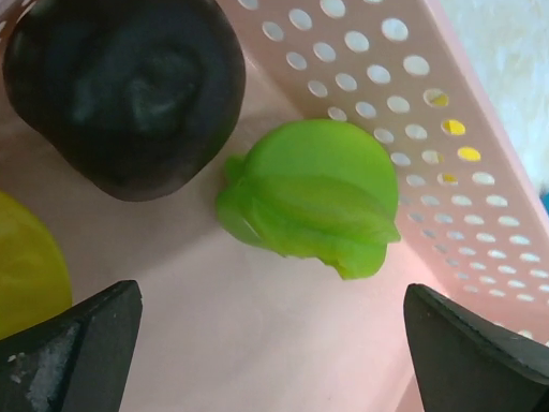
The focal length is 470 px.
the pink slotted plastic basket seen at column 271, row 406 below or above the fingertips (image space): below
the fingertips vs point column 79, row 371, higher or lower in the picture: higher
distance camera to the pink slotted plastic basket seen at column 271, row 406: 22.3 cm
